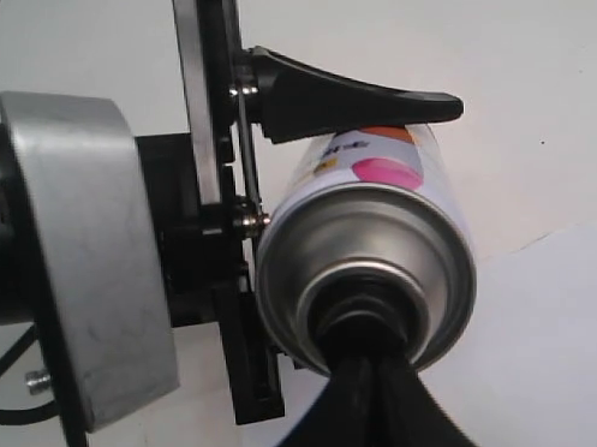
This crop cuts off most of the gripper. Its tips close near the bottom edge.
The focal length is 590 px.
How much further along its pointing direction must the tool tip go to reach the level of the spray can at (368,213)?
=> I'd say 4.6 cm.
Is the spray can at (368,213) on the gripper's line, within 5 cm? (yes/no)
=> yes
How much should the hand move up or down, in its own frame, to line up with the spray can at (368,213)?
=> Shift 3.3 cm up.
